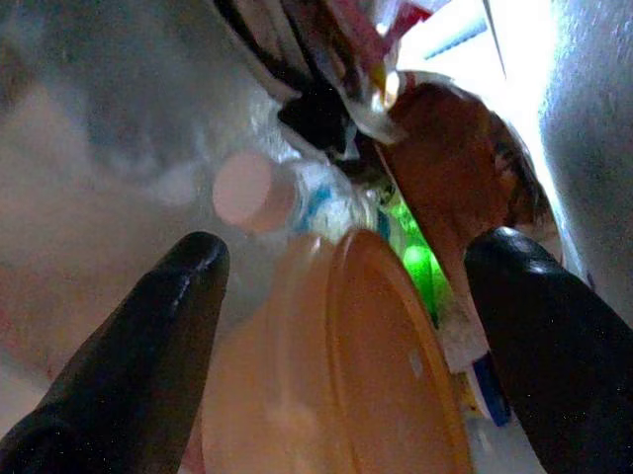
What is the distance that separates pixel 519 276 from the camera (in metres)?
0.077

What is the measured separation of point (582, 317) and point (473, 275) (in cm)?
3.5

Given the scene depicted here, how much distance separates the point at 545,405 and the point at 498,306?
0.022 m

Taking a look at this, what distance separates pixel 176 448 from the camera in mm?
69

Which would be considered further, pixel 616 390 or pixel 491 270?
pixel 491 270

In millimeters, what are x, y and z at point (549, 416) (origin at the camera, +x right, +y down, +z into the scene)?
(39, 31, 69)

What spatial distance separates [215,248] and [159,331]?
0.031 meters

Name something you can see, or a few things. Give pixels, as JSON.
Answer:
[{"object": "pale pink round cap", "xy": [247, 191]}]

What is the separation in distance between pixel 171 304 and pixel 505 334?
6.6cm

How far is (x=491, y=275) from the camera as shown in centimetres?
8.8

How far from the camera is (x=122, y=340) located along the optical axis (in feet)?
0.198

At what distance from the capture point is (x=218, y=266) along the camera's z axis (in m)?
0.091

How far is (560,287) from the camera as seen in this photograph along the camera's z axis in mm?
70

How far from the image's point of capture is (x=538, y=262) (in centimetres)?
7.8

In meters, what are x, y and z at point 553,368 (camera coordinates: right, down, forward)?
(0.039, 0.022, 0.066)

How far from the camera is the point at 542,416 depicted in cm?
7.1

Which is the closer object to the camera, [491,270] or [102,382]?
[102,382]
